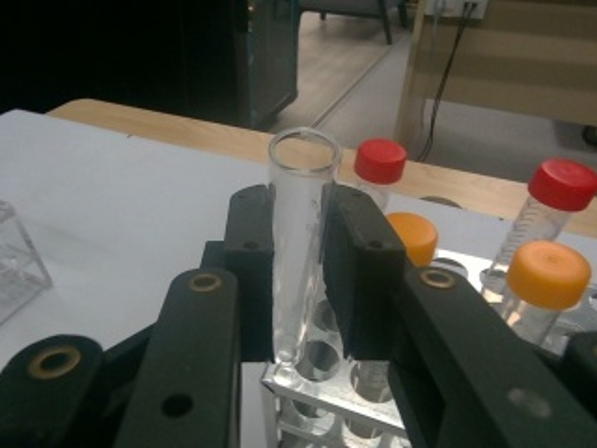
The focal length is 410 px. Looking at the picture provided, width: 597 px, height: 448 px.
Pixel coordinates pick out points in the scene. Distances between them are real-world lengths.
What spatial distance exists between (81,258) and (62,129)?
252mm

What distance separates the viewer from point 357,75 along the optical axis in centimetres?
263.0

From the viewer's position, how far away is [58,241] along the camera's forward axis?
32.0 cm

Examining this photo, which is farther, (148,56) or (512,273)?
(148,56)

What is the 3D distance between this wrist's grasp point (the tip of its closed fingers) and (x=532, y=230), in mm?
111

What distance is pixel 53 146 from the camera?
443mm

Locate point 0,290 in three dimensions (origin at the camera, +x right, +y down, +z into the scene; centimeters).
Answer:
(-19.6, 4.4, 25.1)

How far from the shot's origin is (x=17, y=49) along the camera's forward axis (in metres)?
0.879

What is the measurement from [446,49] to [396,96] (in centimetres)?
106.2

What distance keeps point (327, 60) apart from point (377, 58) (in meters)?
0.367

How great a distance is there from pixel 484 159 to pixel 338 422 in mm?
1855

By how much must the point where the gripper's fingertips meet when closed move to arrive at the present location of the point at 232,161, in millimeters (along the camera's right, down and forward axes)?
(-71, -72, 311)

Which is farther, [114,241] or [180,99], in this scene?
[180,99]

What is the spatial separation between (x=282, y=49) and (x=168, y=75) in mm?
661

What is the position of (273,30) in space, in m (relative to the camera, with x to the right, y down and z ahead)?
(-0.108, -0.807, 1.686)

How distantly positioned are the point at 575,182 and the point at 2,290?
12.48 inches

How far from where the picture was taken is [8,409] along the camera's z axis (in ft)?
0.144

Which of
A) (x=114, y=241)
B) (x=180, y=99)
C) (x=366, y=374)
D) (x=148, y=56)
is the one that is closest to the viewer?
(x=366, y=374)

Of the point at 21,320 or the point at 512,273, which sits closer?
the point at 512,273

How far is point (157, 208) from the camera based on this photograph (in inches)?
14.10

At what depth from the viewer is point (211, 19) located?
1322mm

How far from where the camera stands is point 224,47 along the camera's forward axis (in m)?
1.398

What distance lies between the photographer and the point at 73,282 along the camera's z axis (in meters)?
0.287

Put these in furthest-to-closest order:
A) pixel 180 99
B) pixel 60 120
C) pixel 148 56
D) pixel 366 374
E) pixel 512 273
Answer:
pixel 180 99
pixel 148 56
pixel 60 120
pixel 366 374
pixel 512 273

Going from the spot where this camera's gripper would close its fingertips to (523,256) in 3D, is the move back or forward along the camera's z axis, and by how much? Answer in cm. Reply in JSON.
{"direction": "forward", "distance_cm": 2.0}

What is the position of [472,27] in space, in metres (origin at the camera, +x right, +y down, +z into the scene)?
(0.528, -0.600, 1.270)

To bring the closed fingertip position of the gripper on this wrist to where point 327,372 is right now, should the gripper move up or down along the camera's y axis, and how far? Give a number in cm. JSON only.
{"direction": "down", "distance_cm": 5.1}
